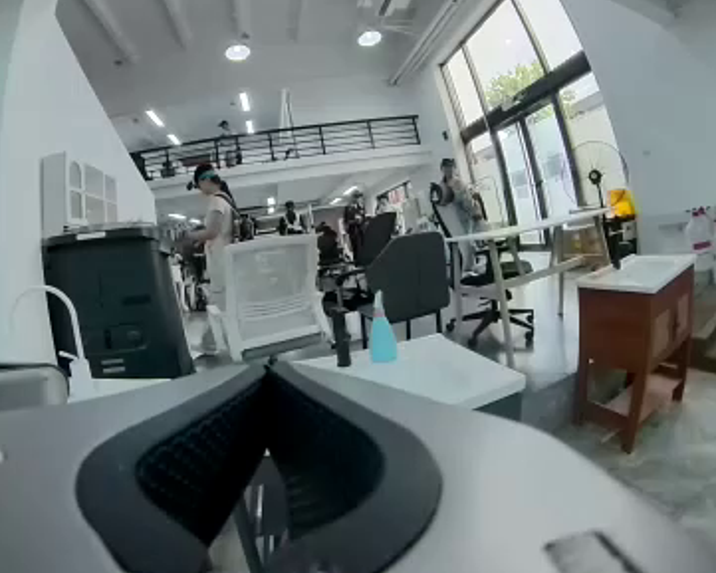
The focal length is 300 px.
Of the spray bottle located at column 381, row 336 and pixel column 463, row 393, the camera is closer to pixel column 463, row 393.
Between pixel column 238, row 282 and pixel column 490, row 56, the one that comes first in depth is pixel column 238, row 282.
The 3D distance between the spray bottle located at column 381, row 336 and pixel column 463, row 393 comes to 0.3 metres.
